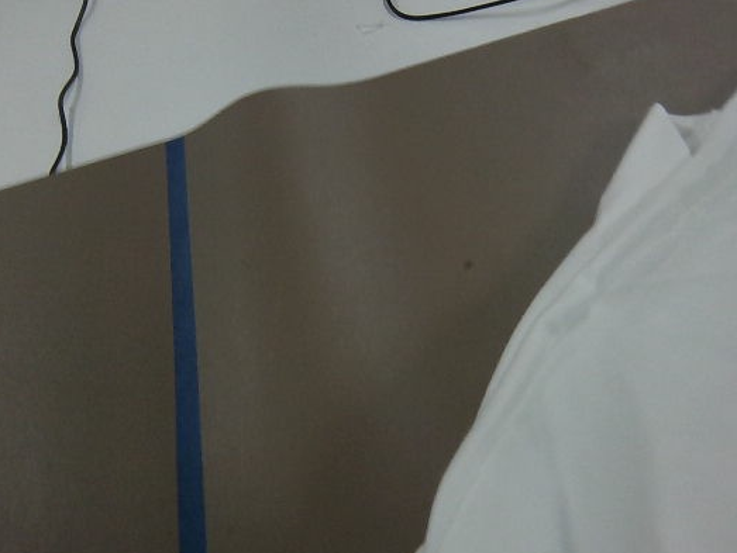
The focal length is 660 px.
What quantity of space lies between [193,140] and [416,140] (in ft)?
0.36

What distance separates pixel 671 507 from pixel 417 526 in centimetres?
8.0

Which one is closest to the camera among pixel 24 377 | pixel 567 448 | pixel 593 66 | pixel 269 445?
pixel 567 448

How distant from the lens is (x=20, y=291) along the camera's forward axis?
291mm

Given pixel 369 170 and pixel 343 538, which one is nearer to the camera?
pixel 343 538

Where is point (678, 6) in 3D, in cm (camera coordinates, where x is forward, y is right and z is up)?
(31.1, 14.8, 12.9)

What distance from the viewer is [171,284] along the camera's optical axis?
0.28 meters

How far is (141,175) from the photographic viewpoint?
0.31 meters

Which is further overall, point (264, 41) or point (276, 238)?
point (264, 41)

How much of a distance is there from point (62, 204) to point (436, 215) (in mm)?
178

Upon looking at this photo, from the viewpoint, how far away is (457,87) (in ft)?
1.01

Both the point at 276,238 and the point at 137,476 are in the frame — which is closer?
the point at 137,476

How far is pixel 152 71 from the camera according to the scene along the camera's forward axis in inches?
20.23

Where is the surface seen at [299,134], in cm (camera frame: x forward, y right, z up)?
(30.9, -3.2, 6.7)

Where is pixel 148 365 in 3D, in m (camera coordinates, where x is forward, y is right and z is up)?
(0.261, -0.087, -0.035)

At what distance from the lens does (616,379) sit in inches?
8.80

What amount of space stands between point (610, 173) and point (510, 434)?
12.4 centimetres

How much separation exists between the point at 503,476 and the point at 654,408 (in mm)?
60

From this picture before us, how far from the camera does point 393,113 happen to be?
1.005 ft

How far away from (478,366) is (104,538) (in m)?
0.14

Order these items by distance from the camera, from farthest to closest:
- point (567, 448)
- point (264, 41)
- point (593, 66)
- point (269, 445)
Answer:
1. point (264, 41)
2. point (593, 66)
3. point (269, 445)
4. point (567, 448)

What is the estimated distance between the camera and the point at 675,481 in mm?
207

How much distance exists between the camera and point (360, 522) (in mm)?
216
